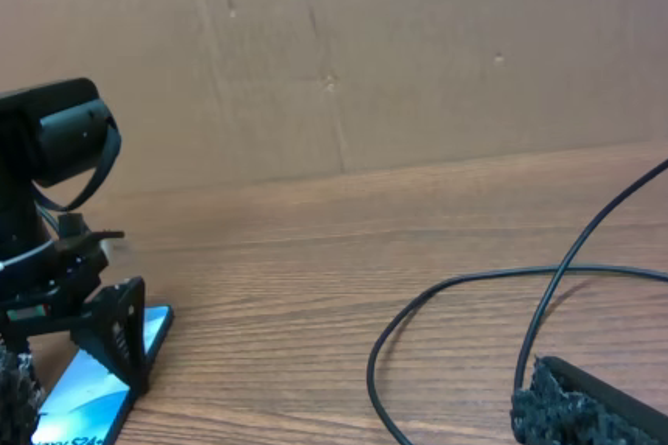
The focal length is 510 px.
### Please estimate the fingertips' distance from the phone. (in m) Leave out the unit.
0.333

